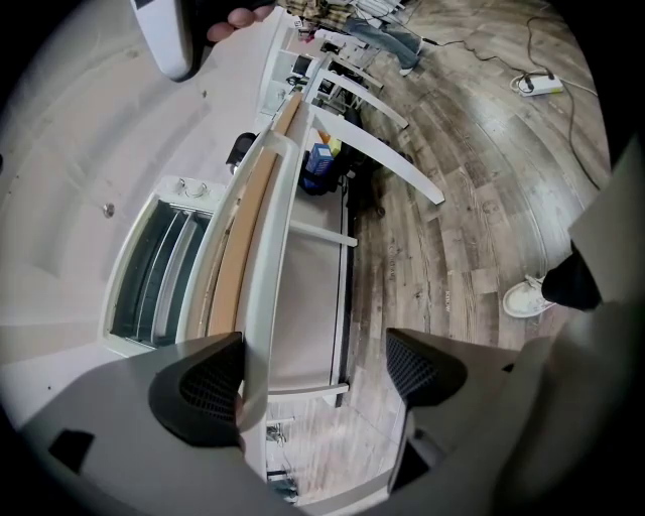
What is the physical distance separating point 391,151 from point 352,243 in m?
0.817

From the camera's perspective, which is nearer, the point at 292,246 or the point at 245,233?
the point at 245,233

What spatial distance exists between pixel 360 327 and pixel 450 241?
76.8 centimetres

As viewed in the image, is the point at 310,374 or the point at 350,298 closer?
the point at 310,374

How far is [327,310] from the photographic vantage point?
1062 millimetres

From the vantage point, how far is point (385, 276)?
2.944 ft

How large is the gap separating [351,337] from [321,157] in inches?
46.95

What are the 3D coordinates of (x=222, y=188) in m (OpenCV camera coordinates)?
(-0.240, -0.171, 0.318)

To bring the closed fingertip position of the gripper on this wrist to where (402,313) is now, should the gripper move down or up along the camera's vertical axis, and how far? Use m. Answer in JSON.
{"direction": "down", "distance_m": 0.245}

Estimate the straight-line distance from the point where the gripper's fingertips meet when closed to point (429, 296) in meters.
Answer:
0.731

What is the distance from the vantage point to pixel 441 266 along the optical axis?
0.588m

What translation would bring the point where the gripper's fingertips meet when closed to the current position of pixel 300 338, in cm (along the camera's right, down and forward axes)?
(-13.3, 47.5, 82.2)

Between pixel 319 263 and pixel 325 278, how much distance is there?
119 mm

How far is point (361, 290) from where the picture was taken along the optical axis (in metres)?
1.066

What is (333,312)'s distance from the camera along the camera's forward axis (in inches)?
42.43

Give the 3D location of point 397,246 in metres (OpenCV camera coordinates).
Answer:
(0.465, -0.071, 0.851)

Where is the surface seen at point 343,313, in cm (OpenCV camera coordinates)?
(17.4, 41.6, 108.9)

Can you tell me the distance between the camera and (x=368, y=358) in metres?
0.844

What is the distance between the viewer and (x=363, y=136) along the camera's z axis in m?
0.415

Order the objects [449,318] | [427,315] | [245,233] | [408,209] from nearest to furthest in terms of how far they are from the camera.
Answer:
[245,233] → [449,318] → [427,315] → [408,209]

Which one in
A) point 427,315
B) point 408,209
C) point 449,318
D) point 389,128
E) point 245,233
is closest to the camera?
point 245,233

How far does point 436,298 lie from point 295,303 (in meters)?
0.809

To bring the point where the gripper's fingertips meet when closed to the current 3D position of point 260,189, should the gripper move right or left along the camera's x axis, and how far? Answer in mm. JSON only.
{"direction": "left", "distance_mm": 92}

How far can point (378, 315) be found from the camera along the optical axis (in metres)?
0.874

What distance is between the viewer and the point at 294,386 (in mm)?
819

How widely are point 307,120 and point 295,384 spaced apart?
4.278 feet

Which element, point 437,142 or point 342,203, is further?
point 342,203
